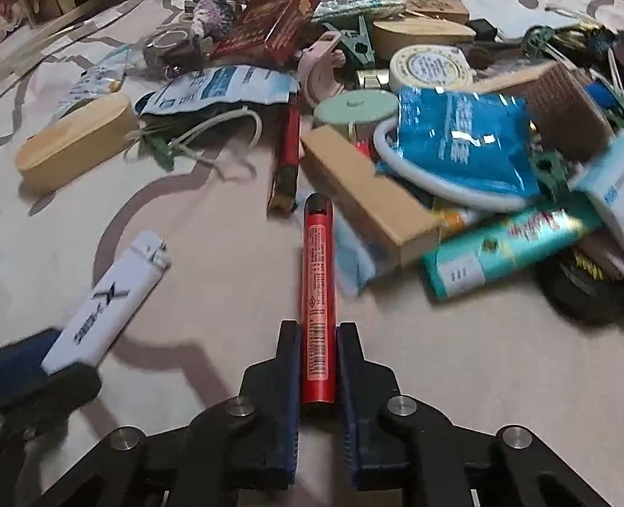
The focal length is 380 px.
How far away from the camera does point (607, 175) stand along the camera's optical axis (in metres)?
0.111

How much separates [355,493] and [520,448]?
0.050 meters

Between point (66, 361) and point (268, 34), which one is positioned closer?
point (66, 361)

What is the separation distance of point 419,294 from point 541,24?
28.9 cm

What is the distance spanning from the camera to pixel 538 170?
0.125m

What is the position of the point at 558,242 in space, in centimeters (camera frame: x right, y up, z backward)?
(9.1, 0.3, -11.7)

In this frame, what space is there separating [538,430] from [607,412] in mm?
30

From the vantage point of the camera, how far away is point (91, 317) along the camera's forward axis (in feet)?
0.426

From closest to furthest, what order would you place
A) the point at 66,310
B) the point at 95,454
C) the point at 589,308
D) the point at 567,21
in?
1. the point at 95,454
2. the point at 589,308
3. the point at 66,310
4. the point at 567,21

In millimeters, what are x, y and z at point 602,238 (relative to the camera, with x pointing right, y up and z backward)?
(111, 4, -113)

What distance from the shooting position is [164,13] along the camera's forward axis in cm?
34.8

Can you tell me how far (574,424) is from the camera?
0.301ft

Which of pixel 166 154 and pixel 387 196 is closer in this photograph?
pixel 387 196

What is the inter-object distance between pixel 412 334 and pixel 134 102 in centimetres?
23.5

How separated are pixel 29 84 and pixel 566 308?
0.447 meters

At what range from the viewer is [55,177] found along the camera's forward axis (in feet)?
0.605

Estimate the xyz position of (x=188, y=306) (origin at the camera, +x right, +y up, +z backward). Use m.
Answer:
(-0.047, -0.020, -0.137)

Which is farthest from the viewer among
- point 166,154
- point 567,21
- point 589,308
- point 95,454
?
point 567,21

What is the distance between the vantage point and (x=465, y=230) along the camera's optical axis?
13.3 centimetres

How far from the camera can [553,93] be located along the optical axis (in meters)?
0.119

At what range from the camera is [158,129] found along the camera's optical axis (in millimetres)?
194

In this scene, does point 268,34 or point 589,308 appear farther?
point 268,34

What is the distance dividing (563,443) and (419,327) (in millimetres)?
66
